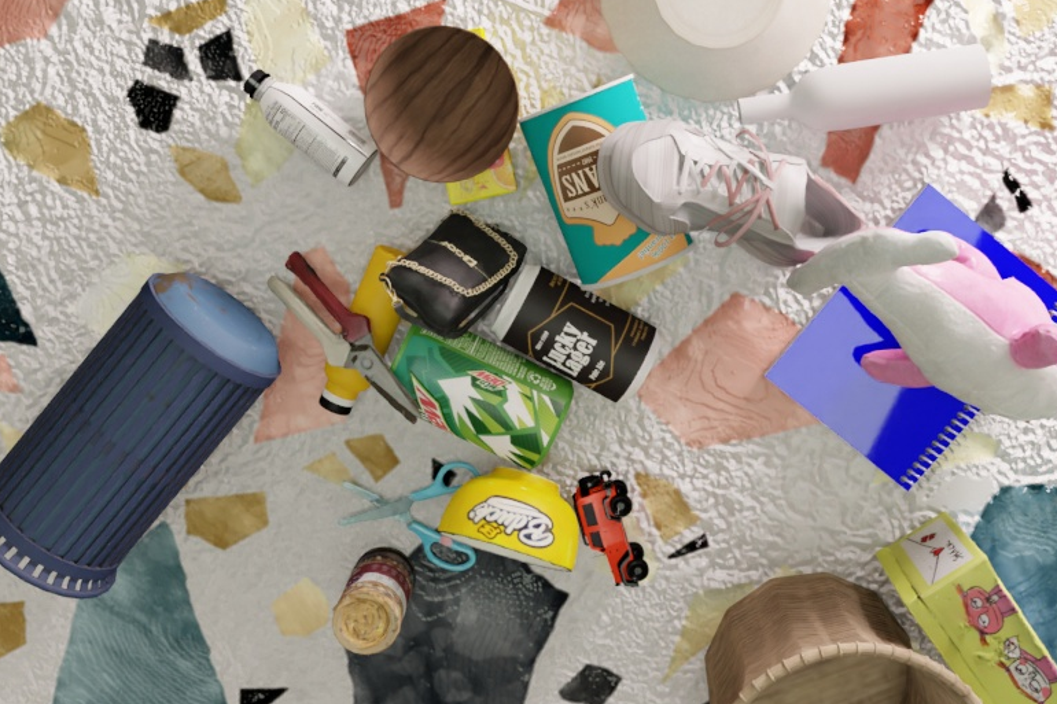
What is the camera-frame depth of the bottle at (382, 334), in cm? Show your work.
Edges: (398, 249), (336, 414)
Physical span across the line of sight ~ 14.7 cm
Span in pixels = sqrt((398 - 336)**2 + (414 - 249)**2) = 176 px
Focal length ~ 1260 px
Distance from the camera = focal length * physical span / span in pixels = 1260 * 14.7 / 176 = 105.2 cm
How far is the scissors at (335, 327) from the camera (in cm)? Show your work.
Edges: (273, 277), (420, 419)
Physical span across the line of sight ~ 16.5 cm
Span in pixels = sqrt((420 - 273)**2 + (419 - 277)**2) = 204 px
Distance from the camera = focal length * physical span / span in pixels = 1260 * 16.5 / 204 = 101.9 cm
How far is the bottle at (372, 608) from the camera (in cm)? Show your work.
Edges: (390, 547), (354, 654)
Physical span across the line of sight ~ 9.5 cm
Span in pixels = sqrt((390 - 354)**2 + (654 - 547)**2) = 113 px
Distance from the camera = focal length * physical span / span in pixels = 1260 * 9.5 / 113 = 105.9 cm
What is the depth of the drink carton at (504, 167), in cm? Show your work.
Edges: (470, 29), (505, 195)
Physical span across the line of sight ~ 13.7 cm
Span in pixels = sqrt((505 - 470)**2 + (195 - 29)**2) = 170 px
Distance from the camera = focal length * physical span / span in pixels = 1260 * 13.7 / 170 = 101.5 cm
